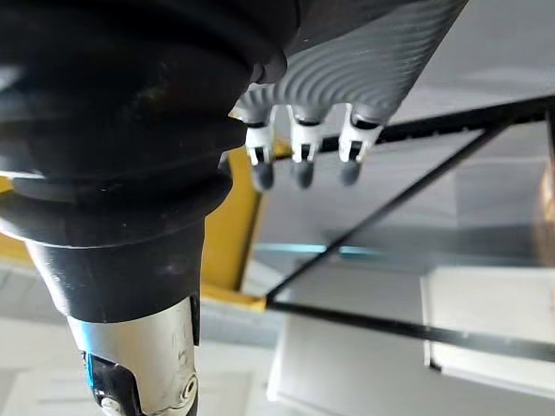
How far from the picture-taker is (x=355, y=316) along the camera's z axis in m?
0.604

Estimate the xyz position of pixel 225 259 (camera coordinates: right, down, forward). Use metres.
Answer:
(-0.126, 0.128, 0.692)

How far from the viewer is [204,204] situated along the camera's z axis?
65 mm

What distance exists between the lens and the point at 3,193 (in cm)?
5.6

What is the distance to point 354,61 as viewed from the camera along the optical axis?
8.9cm

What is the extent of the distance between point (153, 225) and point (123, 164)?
0.013 meters

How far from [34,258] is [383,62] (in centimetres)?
10.5

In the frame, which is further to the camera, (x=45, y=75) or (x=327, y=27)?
(x=327, y=27)

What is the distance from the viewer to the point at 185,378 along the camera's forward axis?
0.080 meters

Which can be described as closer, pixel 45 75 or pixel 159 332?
pixel 45 75

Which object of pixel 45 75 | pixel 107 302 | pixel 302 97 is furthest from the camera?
pixel 302 97

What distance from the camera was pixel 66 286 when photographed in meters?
0.061

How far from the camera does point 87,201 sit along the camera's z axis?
53mm

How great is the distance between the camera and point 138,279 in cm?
6.4

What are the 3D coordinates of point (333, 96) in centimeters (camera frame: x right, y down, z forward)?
(2.0, -3.9, 10.5)

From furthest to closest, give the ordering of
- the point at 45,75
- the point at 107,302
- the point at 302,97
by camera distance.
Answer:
1. the point at 302,97
2. the point at 107,302
3. the point at 45,75

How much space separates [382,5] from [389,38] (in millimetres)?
12

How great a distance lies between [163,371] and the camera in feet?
0.250

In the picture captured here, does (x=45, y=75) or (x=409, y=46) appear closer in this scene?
(x=45, y=75)

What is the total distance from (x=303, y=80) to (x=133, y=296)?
0.081 metres

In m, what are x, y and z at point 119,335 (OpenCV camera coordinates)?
(-0.039, 0.032, 0.069)

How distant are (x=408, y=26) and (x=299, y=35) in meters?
0.028

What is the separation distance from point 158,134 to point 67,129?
1.4cm
